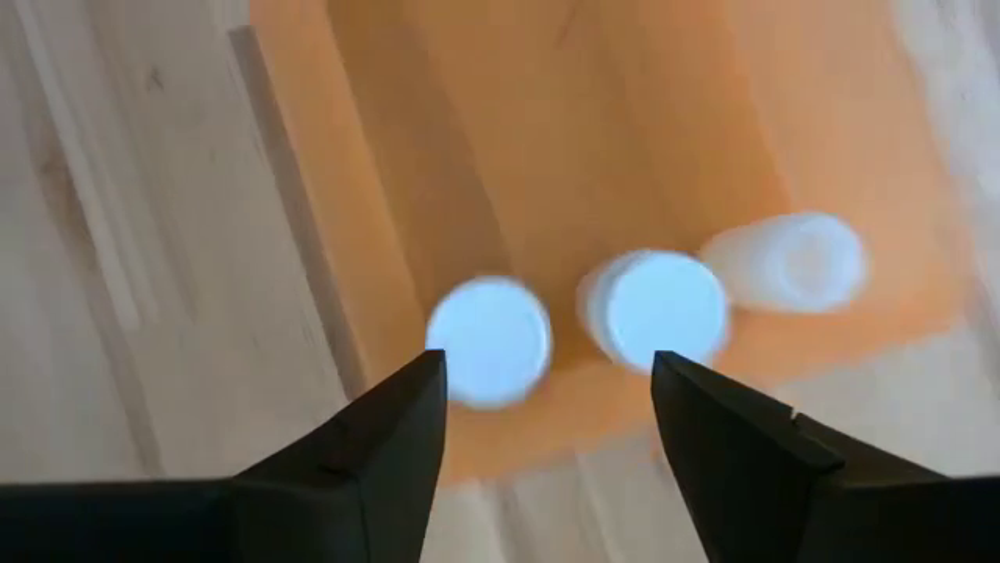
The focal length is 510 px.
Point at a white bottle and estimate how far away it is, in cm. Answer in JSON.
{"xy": [786, 260], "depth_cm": 15.1}
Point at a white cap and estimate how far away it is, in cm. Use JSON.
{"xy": [488, 326], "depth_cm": 14.2}
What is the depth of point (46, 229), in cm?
22.5
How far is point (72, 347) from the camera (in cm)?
22.4
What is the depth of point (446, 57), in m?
0.22
